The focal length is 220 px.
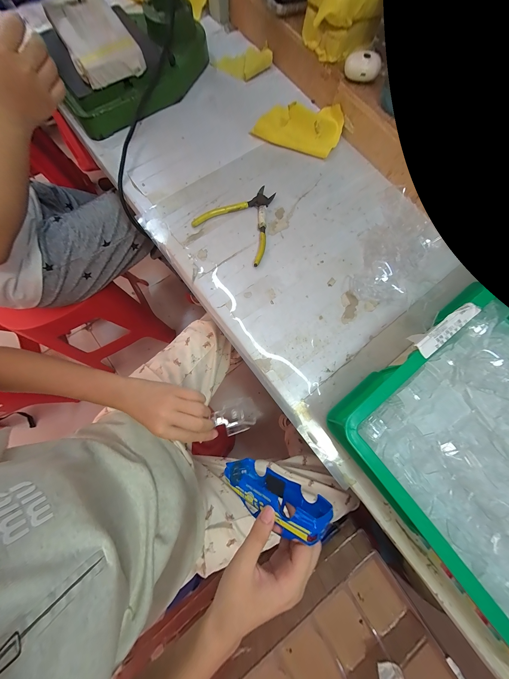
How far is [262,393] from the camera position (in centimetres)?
103.7

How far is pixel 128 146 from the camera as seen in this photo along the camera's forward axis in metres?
0.400

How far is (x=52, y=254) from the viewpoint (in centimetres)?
47.7

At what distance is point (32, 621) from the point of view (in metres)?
0.161

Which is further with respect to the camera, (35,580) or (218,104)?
(218,104)

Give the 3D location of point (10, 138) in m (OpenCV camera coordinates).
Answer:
(-0.376, -0.310, 0.336)

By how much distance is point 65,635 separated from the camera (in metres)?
0.172

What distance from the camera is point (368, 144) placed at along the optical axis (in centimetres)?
41.3

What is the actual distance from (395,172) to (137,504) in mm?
725

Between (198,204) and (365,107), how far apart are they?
34.8cm

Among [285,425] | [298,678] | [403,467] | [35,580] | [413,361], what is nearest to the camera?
[35,580]

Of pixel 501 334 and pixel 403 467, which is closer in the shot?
pixel 403 467

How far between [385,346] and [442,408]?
11.1 centimetres

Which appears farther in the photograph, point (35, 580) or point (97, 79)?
point (97, 79)

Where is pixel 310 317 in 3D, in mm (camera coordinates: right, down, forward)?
(90, -35, 352)

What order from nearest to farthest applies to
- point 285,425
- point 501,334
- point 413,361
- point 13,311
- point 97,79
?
1. point 413,361
2. point 501,334
3. point 97,79
4. point 13,311
5. point 285,425

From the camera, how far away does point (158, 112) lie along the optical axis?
433 mm

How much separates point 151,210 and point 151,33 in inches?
14.64

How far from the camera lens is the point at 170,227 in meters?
0.373

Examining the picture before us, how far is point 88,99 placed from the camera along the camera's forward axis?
376mm

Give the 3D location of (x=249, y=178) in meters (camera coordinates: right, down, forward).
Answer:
(-0.009, -0.300, 0.406)

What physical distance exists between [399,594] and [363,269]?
2.041 feet

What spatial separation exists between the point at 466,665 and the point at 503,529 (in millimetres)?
1173
